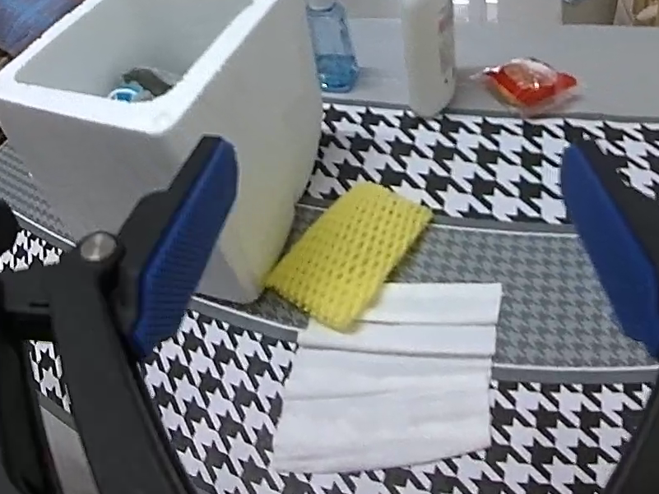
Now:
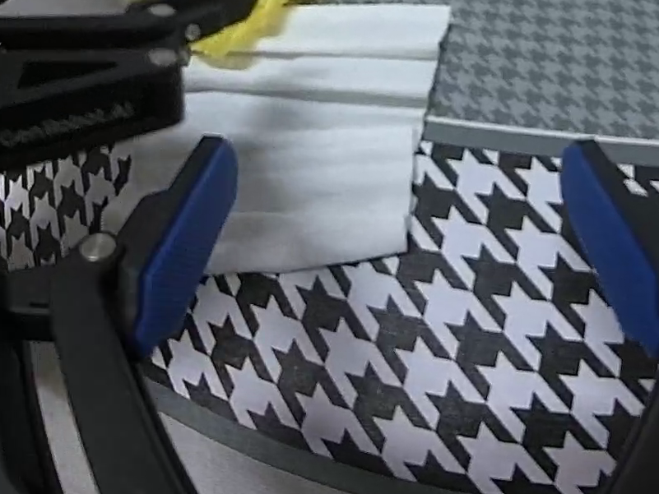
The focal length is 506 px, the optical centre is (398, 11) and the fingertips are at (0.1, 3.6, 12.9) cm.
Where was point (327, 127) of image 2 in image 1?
[428, 375]
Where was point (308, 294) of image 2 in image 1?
[431, 476]
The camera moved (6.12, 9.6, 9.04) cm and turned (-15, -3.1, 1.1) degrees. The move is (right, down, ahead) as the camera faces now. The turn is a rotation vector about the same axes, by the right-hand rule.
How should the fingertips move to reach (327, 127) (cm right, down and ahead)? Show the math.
In image 1: (428, 375)
Lens distortion: too large to triangulate
Estimated depth ≈ 18.7 cm
Right of the camera = (x - centre x) * depth / focal length = (327 - 398) * 18.7 / 506 = -2.6 cm
Down from the camera = (y - centre y) * depth / focal length = (127 - 11) * 18.7 / 506 = 4.3 cm
From the fingertips = (right, down, depth) - fingertips = (-2.6, 4.3, 18.7) - (0.1, 3.6, 12.9) = (-2.7, 0.7, 5.8) cm
Between the fingers? no
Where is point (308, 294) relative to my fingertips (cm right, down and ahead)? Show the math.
In image 1: (431, 476)
Lens distortion: too large to triangulate
Estimated depth ≈ 14.2 cm
Right of the camera ≈ -2.9 cm
Down from the camera ≈ 9.1 cm
From the fingertips = (right, down, depth) - fingertips = (-2.9, 9.1, 14.2) - (0.1, 3.6, 12.9) = (-3.0, 5.5, 1.3) cm
Between the fingers? no
